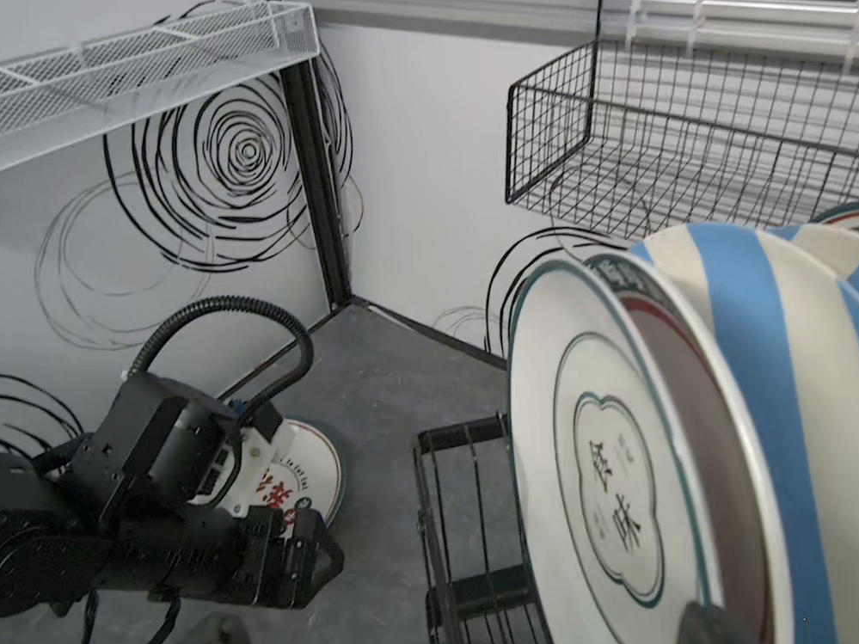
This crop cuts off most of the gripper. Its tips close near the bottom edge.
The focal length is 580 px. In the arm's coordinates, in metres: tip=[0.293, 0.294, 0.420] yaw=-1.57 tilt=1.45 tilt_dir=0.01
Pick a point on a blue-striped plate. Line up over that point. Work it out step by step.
Blue-striped plate: at (855, 446)
Going straight down, the gripper lands: below the image
Offset right in the image ≈ 0.128 m
Offset up in the image ≈ 0.092 m
Image right, in the arm's axes = (cos(yaw), sin(yaw)) = (cos(-1.57), sin(-1.57)) = (0.001, -1.000)
Image up, in the arm's axes = (-sin(yaw), cos(yaw)) = (1.000, 0.001)
Move = offset right × image right + offset up × image up = 0.128 × (0.001, -1.000) + 0.092 × (1.000, 0.001) = (0.092, -0.128) m
Goal = tip + move = (0.293, 0.294) + (0.092, -0.128) = (0.385, 0.166) m
Distance to move = √(0.092² + (-0.128)²) = 0.158 m
Lined up to begin with (within 0.02 m)? 0.158 ≥ 0.02, so no
